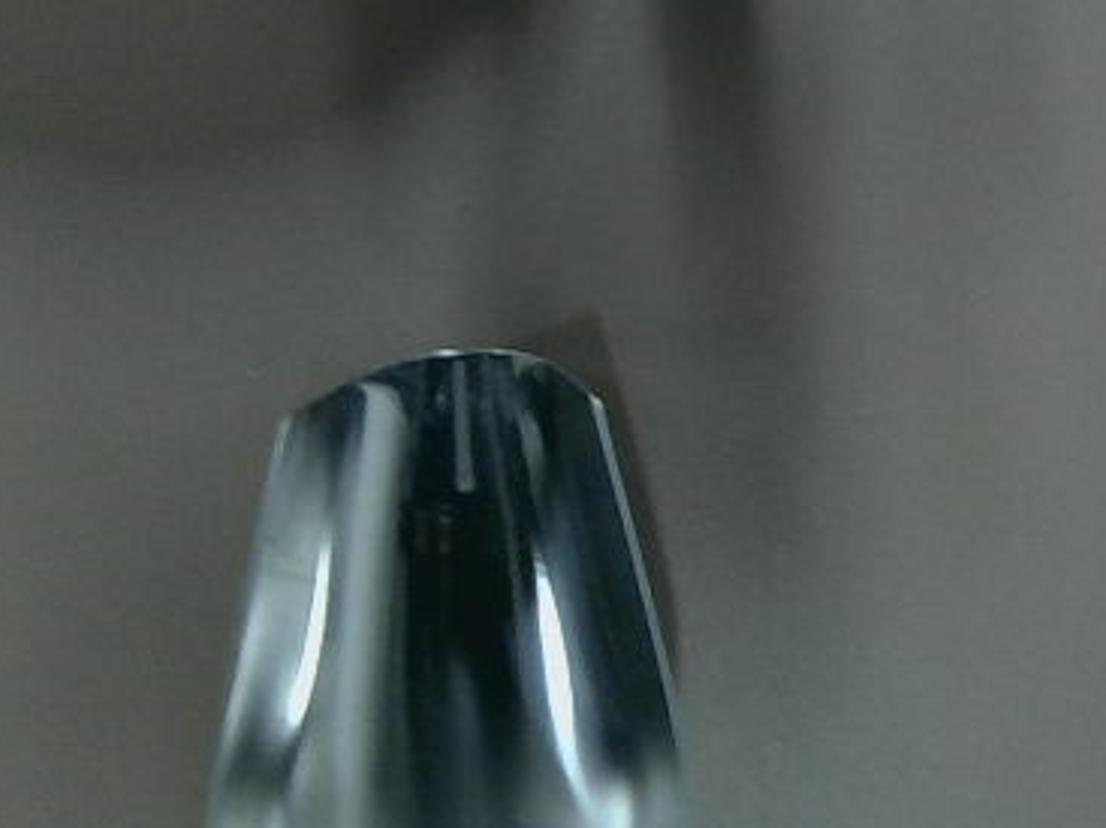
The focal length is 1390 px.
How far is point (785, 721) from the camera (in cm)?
32.3
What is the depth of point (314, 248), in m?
0.329
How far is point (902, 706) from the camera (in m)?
0.325
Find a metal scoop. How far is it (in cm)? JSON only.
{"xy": [447, 757], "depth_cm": 29.1}
